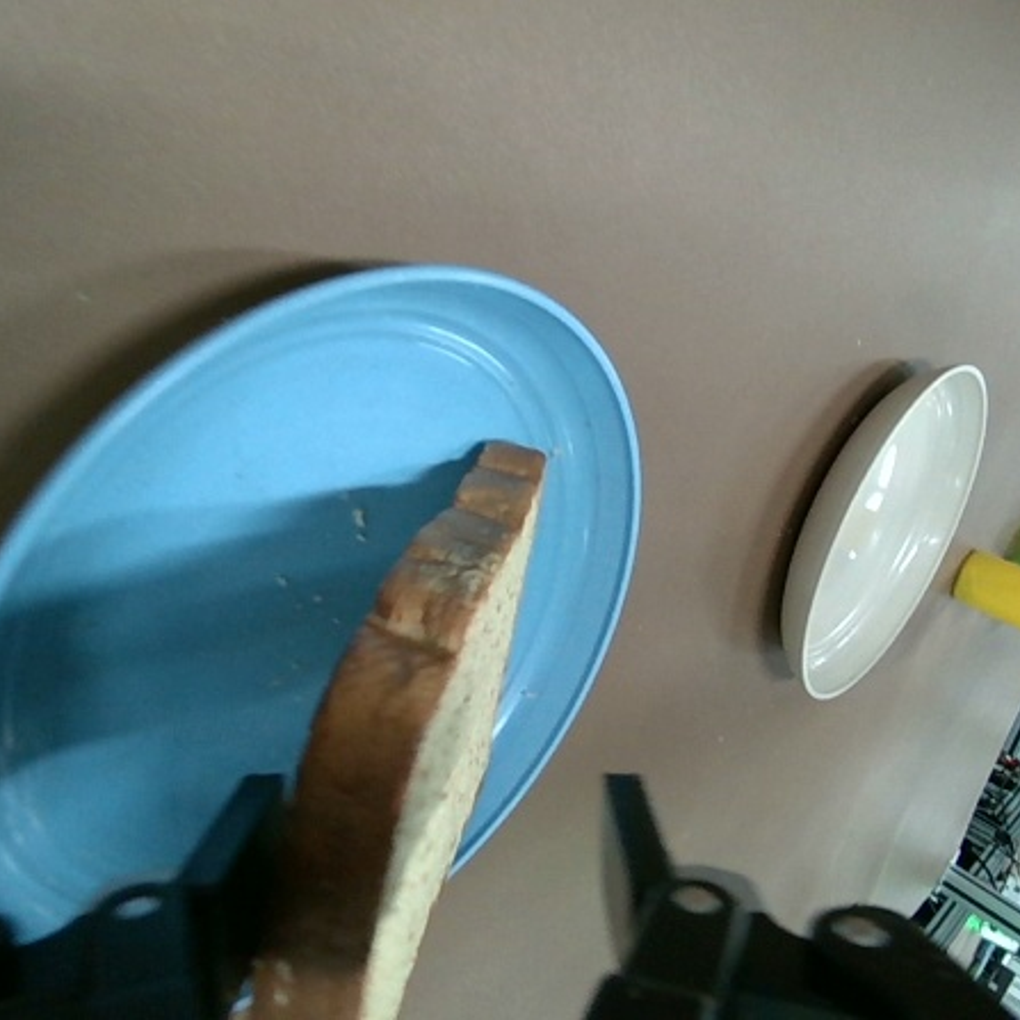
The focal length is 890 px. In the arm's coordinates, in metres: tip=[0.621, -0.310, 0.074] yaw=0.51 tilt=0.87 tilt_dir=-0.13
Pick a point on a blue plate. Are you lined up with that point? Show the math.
Blue plate: pixel (174, 608)
Going straight down, the gripper lands at: (422, 795)
Error right in the picture ~ -0.014 m
Error up in the picture ~ 0.014 m
Picture right, in the arm's axes = (cos(yaw), sin(yaw)) = (cos(0.51), sin(0.51)) = (0.873, 0.488)
Picture up, in the arm's axes = (-sin(yaw), cos(yaw)) = (-0.488, 0.873)
Move = error right * picture right + error up * picture up = -0.014 * (0.873, 0.488) + 0.014 * (-0.488, 0.873) = (-0.019, 0.005) m
Goal = tip + move = (0.621, -0.310) + (-0.019, 0.005) = (0.602, -0.305) m
Length of the move = sqrt((-0.019)**2 + 0.005**2) = 0.01965 m
Lined up (within 0.02 m)? 0.01965 < 0.02, so yes
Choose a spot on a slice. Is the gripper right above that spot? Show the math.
Slice: pixel (425, 678)
Going straight down, the gripper lands at: (422, 795)
Error right in the picture ~ -0.001 m
Error up in the picture ~ 0.035 m
Picture right, in the arm's axes = (cos(yaw), sin(yaw)) = (cos(0.51), sin(0.51)) = (0.873, 0.488)
Picture up, in the arm's axes = (-sin(yaw), cos(yaw)) = (-0.488, 0.873)
Move = error right * picture right + error up * picture up = -0.001 * (0.873, 0.488) + 0.035 * (-0.488, 0.873) = (-0.018, 0.030) m
Goal = tip + move = (0.621, -0.310) + (-0.018, 0.030) = (0.603, -0.280) m
Length of the move = sqrt((-0.018)**2 + 0.030**2) = 0.035 m
Lined up (within 0.02 m)? 0.035 >= 0.02, so no
